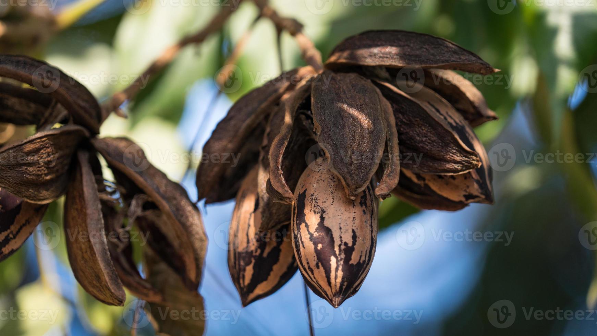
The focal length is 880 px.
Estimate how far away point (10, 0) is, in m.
0.34
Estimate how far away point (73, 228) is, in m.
0.24
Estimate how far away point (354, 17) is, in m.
0.35
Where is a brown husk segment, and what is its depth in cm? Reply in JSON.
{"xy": [404, 52], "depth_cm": 24.3}
